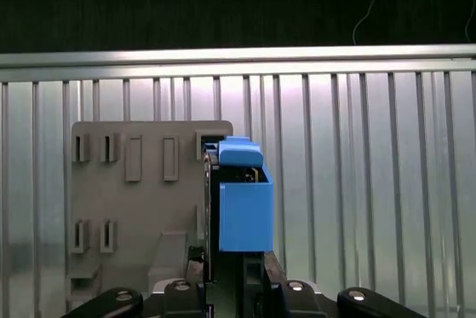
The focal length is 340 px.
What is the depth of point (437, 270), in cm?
44.8
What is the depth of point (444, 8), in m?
1.30
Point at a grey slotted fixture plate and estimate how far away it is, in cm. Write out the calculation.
Pixel: (137, 194)
Edges: (146, 291), (152, 122)
Apparent span = sqrt((152 - 146)^2 + (291 - 122)^2) = 169 px
True span: about 21.4 cm
Depth = focal length * true span / apparent span = 340 * 21.4 / 169 = 43.1 cm
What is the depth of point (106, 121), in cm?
43.7
